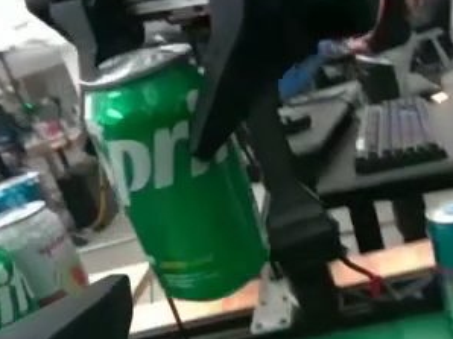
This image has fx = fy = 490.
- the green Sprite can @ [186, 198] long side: 13 centimeters
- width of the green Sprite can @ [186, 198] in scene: 6 centimeters
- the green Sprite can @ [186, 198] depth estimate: 23 centimeters
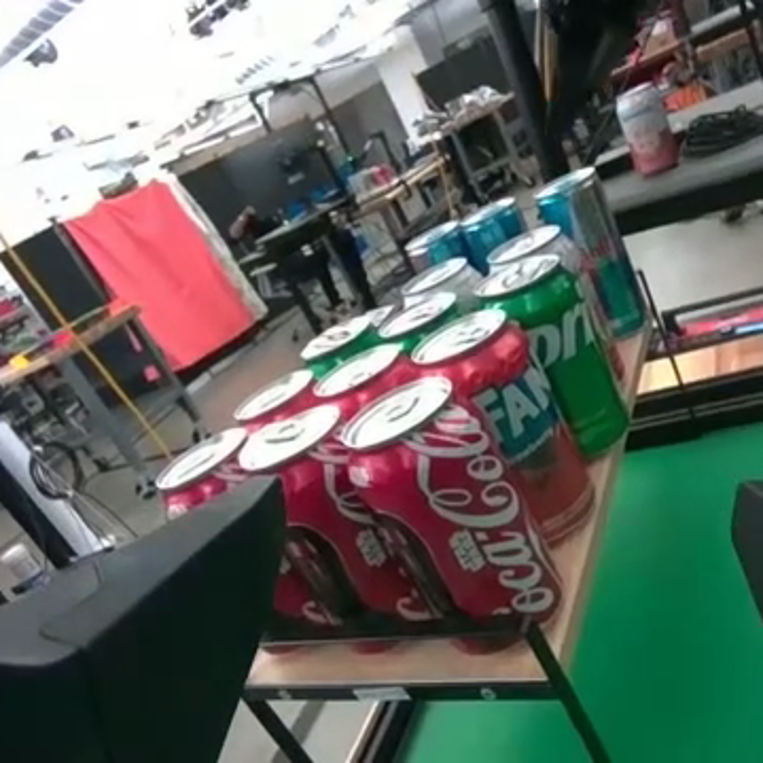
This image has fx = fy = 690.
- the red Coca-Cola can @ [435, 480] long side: 11 centimeters
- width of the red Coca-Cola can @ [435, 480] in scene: 6 centimeters
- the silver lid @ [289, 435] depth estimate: 33 centimeters
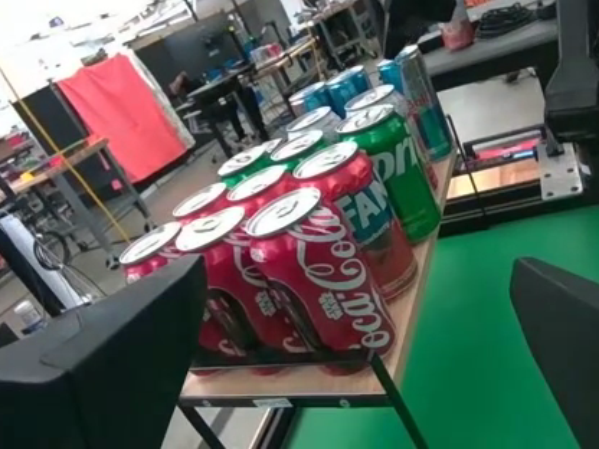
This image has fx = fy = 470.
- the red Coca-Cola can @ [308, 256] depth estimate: 28 centimeters
